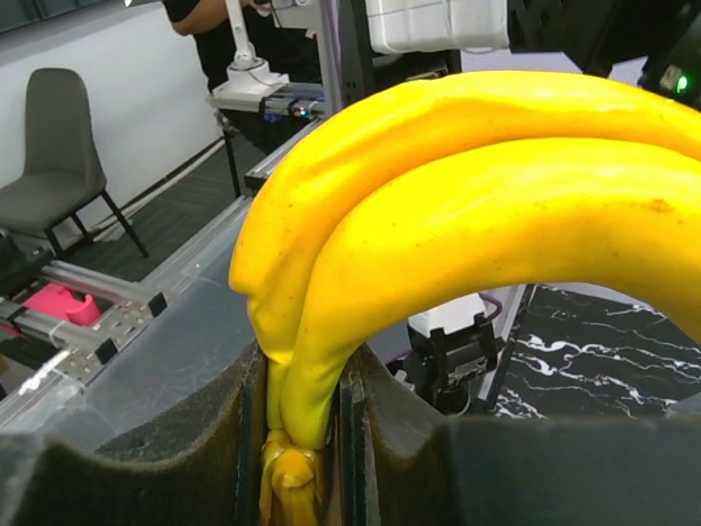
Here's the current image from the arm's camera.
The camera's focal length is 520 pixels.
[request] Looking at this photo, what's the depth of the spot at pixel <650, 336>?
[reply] 66.5 cm
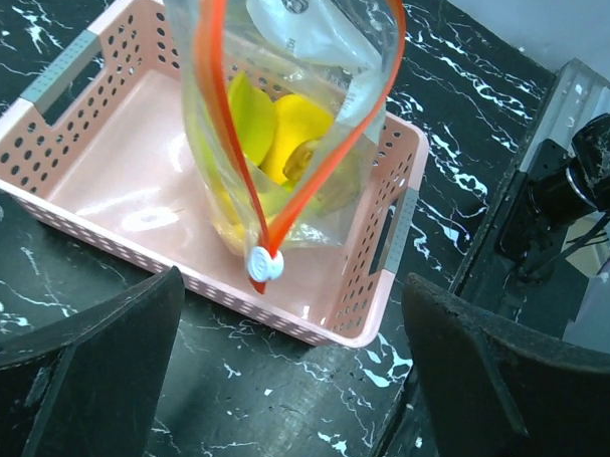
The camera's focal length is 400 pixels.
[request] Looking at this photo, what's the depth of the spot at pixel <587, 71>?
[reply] 61.2 cm
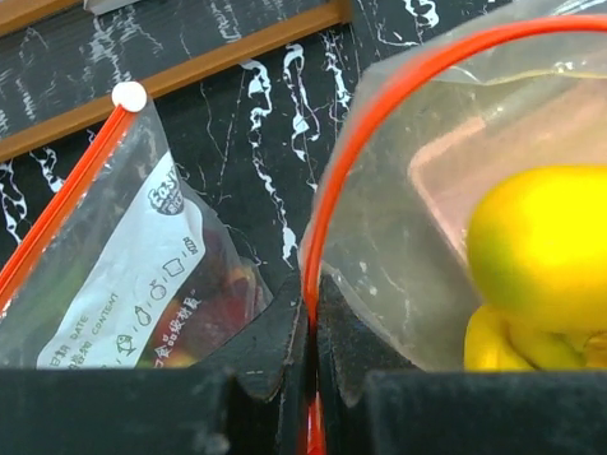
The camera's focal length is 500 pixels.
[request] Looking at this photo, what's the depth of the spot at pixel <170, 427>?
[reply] 3.2 cm
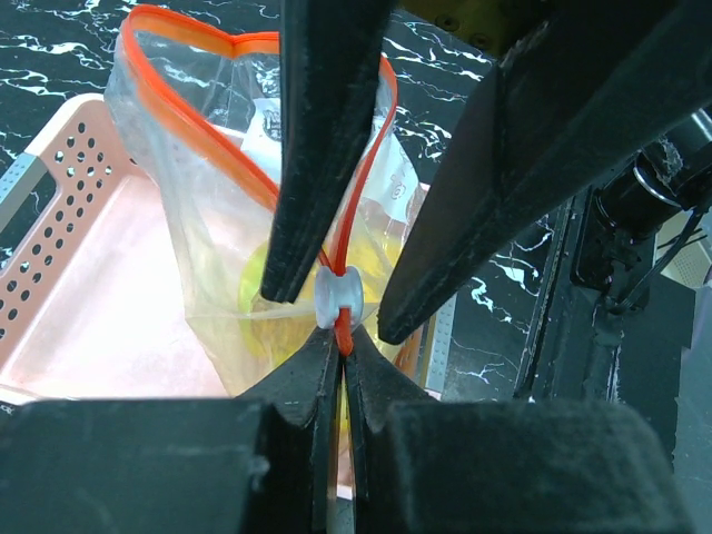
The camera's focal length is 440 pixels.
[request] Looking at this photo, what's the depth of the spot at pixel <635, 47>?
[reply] 5.4 cm
